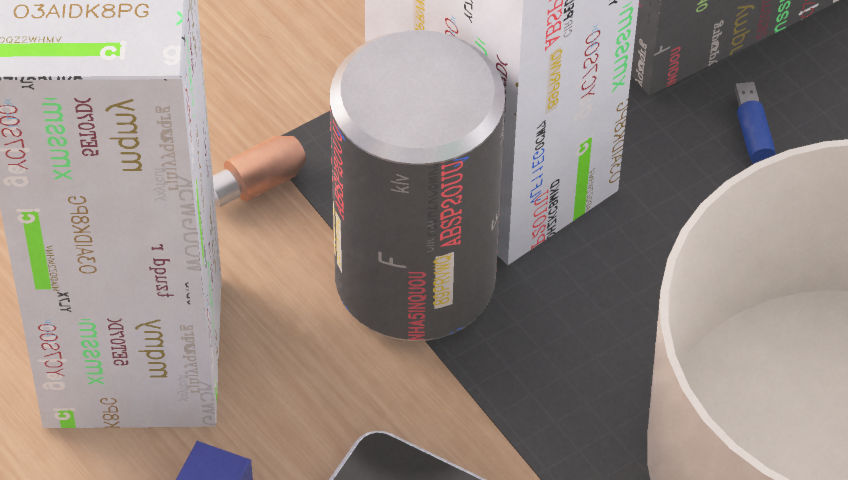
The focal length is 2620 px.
(1) What is the depth value of point (41,41)? Roughly is fine.
Solution: 88 centimeters
(2) What depth would a depth sensor at the camera report for the can at (416,183)? Roughly is fine.
Solution: 97 centimeters
(3) Determine the distance from the plug at (258,169) to point (709,23). Roughly is fine.
Solution: 21 centimeters
(4) Could you check if point (526,48) is closer to the camera than 70 centimeters?
Solution: no
(5) Next: depth of the plug at (258,169) minus depth of point (122,196). Roughly is fine.
Solution: 17 centimeters
(6) 50 centimeters — is point (111,394) closer than that to the camera?
Solution: no
(7) How far is it from point (712,402) over to the can at (416,183)? Roughly is fine.
Solution: 16 centimeters
